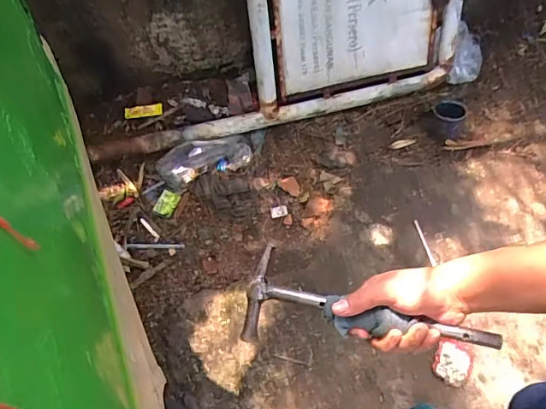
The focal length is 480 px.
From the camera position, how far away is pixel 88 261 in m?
0.61

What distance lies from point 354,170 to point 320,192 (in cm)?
12.8

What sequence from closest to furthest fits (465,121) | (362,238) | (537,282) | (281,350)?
(537,282)
(281,350)
(362,238)
(465,121)

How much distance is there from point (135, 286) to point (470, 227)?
955mm

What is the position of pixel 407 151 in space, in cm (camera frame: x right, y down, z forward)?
(41.9, -16.6, 149.2)

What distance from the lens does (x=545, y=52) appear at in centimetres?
171.4

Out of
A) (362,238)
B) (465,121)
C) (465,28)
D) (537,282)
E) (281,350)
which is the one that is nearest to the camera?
(537,282)

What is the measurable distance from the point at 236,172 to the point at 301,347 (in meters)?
0.59

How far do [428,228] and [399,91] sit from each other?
0.50m

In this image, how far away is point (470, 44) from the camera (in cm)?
168.5

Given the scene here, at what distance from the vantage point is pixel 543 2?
1.78 metres

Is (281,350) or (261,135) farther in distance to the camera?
(261,135)

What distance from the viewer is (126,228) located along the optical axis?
139.3cm

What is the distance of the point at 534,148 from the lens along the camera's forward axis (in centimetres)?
148.9

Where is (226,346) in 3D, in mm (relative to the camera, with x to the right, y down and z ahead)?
(-118, 360, 1188)

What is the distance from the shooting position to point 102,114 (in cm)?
160.2

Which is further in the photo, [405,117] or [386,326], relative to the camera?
[405,117]

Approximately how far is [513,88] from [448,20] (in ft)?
1.12

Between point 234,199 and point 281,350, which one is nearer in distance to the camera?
point 281,350

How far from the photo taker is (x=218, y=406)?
1.11m

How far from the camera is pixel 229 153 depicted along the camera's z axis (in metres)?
1.49

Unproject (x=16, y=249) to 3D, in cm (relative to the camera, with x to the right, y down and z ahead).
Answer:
(-21.5, 3.8, 39.9)

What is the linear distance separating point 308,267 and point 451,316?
831 millimetres
